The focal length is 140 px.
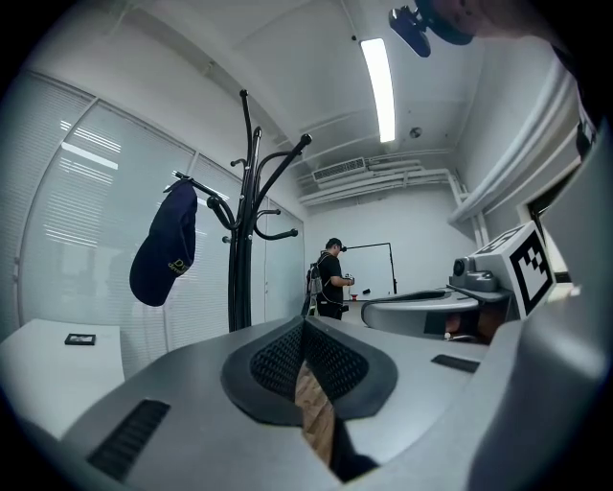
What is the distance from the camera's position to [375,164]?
7.063 ft

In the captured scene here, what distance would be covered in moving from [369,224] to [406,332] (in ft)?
8.479

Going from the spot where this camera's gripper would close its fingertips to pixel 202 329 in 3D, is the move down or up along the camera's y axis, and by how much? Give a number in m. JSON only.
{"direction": "down", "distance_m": 0.655}

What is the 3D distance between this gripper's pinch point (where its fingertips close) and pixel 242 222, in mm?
263

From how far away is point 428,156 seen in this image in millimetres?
1853

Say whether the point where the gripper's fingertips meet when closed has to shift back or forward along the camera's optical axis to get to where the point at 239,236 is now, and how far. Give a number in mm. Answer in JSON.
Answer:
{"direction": "forward", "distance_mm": 189}

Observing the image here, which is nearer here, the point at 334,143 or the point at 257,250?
the point at 257,250

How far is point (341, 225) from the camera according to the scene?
103.87 inches

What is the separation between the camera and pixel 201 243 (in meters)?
1.090

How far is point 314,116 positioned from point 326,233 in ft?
6.428

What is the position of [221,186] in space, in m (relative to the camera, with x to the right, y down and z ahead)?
(-0.842, -0.608, 1.295)

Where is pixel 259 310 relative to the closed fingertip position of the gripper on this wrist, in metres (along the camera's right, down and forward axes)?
(-0.553, 0.717, 1.502)

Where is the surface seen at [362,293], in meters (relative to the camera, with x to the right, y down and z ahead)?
(0.918, 0.757, 2.139)

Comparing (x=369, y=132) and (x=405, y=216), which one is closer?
(x=369, y=132)

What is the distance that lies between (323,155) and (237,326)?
2.708 meters

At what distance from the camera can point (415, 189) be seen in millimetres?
2155

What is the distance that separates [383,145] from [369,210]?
115.1 centimetres

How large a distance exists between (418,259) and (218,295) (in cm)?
272.6

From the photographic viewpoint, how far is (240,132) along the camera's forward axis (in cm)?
150.5

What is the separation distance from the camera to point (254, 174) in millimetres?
334

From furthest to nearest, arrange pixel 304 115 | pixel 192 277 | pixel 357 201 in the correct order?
pixel 357 201, pixel 304 115, pixel 192 277

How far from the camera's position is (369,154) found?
7.096 ft

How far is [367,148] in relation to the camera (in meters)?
2.030

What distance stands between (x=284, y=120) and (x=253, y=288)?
2.344m

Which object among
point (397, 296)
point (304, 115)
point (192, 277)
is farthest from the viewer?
point (304, 115)

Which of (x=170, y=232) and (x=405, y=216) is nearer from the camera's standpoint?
(x=170, y=232)

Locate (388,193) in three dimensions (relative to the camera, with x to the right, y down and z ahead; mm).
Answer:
(1546, -978, 2365)
